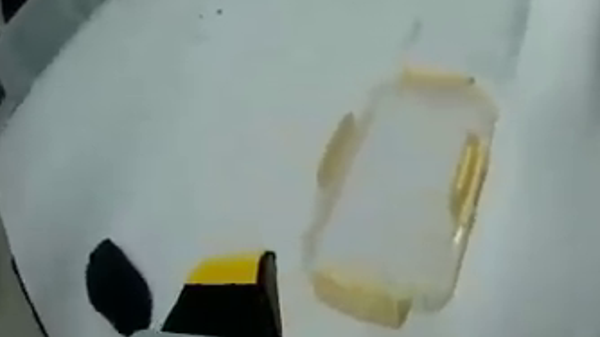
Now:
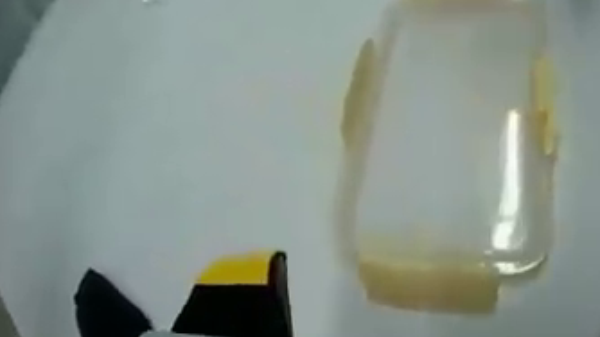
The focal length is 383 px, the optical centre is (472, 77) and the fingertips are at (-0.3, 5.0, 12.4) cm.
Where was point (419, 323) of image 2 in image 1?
[362, 332]
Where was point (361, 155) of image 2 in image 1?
[331, 202]
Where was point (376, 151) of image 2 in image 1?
[343, 200]
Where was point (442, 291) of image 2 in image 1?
[376, 310]
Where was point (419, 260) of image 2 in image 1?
[363, 285]
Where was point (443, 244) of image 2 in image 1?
[380, 276]
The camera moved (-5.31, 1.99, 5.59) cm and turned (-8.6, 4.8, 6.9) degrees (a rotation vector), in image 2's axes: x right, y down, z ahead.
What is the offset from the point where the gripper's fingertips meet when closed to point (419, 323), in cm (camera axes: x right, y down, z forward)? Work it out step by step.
Same point in image 1: (362, 332)
Lens distortion: too large to triangulate
Estimated depth: about 15.1 cm
Right of the camera: about -2.5 cm
Down from the camera: about 11.6 cm
Offset = (right, down, depth) - fingertips = (-2.5, 11.6, 15.1) - (-0.3, 5.0, 12.4) = (-2.2, 6.6, 2.7) cm
Between the fingers? no
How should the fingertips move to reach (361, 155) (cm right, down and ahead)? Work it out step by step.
Same point in image 1: (331, 202)
Lens distortion: too large to triangulate
Estimated depth: about 20.3 cm
Right of the camera: about -6.1 cm
Down from the camera: about 4.3 cm
Offset = (right, down, depth) - fingertips = (-6.1, 4.3, 20.3) - (-0.3, 5.0, 12.4) = (-5.8, -0.7, 7.9) cm
Between the fingers? no
